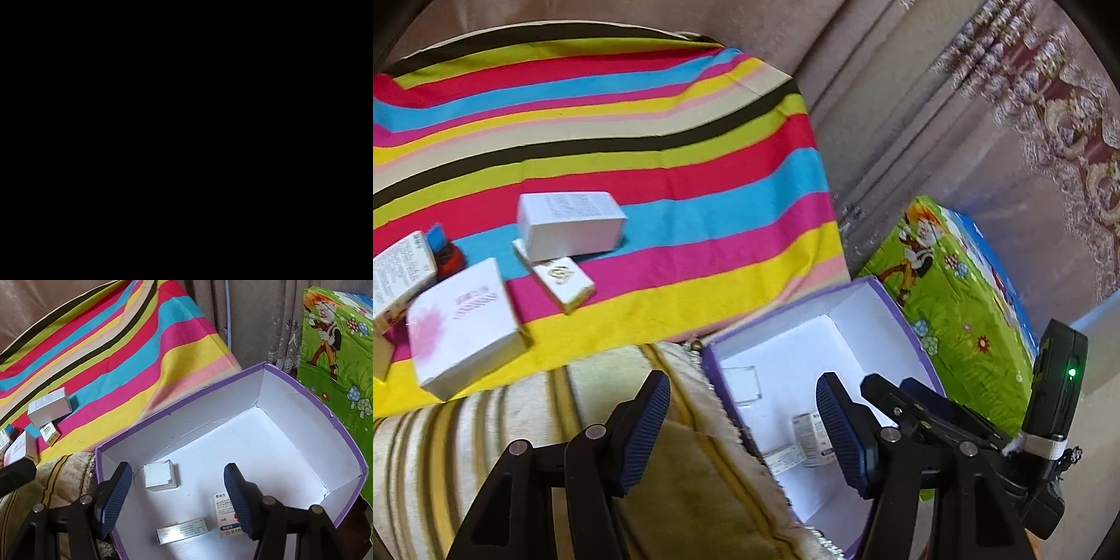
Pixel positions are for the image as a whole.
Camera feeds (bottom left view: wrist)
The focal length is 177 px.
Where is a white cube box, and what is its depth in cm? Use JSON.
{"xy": [160, 477], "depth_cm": 26.0}
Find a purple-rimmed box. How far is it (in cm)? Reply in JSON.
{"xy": [305, 400], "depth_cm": 21.5}
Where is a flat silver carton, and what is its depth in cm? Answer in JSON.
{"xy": [183, 530], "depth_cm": 21.0}
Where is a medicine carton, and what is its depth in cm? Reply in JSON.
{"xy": [226, 515], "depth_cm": 20.4}
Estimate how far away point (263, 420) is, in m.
0.316
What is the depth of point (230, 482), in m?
0.101
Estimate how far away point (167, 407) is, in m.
0.231
